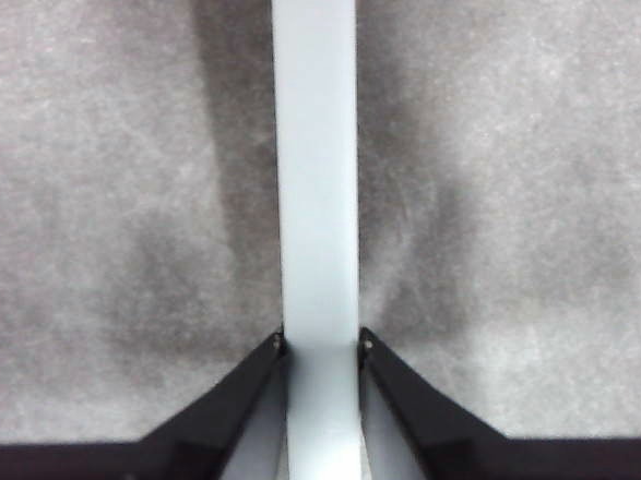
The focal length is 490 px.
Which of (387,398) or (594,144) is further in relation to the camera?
(594,144)

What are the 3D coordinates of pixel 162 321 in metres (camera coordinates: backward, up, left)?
(-0.134, -0.022, 0.043)

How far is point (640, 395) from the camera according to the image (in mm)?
140

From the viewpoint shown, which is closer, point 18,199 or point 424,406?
point 424,406

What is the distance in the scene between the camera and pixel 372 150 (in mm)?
136

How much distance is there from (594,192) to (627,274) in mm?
25

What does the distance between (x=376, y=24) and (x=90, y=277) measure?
0.338 feet

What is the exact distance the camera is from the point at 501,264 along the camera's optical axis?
0.138m

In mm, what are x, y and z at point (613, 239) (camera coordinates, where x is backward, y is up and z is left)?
(-140, 0, -82)

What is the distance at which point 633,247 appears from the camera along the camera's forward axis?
0.140 m

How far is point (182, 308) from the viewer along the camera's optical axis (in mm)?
134

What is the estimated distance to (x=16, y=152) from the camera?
0.433ft

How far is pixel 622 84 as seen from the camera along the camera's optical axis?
0.141 metres

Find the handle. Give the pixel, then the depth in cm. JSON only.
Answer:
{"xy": [315, 179], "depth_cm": 11.2}

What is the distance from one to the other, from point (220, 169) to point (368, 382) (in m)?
0.068

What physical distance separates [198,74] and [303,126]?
0.042 metres

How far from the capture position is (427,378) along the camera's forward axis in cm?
13.6
